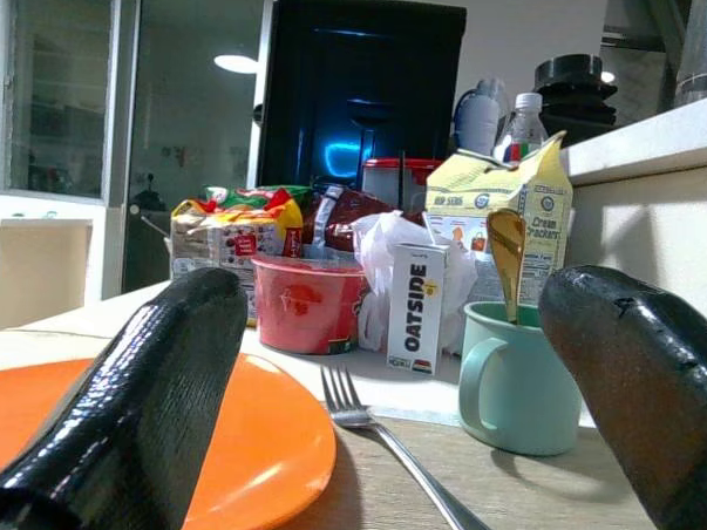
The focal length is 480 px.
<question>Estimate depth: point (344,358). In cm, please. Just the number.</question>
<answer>44.8</answer>
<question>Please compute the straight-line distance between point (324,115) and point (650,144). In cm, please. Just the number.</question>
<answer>44.9</answer>
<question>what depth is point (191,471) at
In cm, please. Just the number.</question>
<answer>7.3</answer>
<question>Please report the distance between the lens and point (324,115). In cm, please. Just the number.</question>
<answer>69.5</answer>
